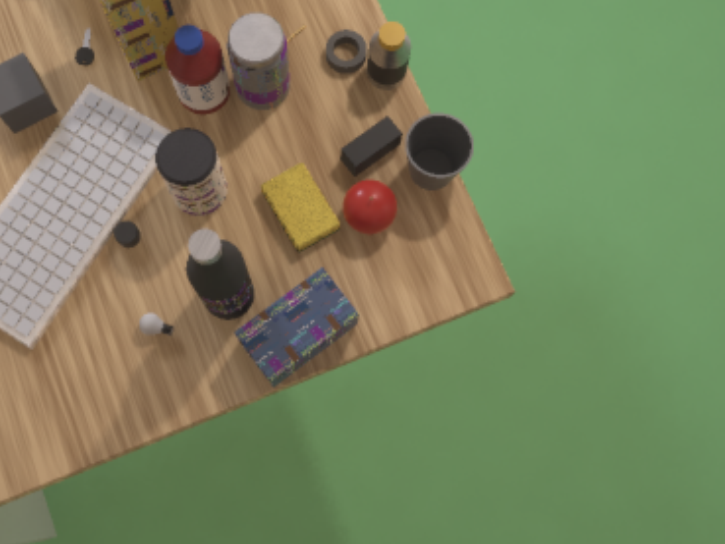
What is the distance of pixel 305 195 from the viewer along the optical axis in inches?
42.96

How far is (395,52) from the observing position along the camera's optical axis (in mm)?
1069

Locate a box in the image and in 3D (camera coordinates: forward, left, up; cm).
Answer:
(297, 326), at (101.4, 7.0, -5.9)

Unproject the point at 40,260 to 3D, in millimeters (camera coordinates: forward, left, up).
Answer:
(1069, 371, 13)

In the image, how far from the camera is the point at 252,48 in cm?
101.3

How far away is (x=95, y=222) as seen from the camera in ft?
3.559

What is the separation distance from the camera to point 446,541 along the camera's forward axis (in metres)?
1.803

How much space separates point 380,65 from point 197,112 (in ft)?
0.753

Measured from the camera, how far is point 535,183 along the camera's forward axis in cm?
196.7

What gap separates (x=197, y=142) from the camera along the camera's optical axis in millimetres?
998

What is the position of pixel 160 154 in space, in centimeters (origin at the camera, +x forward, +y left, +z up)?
(99.3, 21.6, 12.6)

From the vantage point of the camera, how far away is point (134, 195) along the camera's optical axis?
109.5 centimetres

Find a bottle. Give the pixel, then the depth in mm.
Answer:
[197, 69], 1030 mm

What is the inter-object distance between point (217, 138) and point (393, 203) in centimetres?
23.4
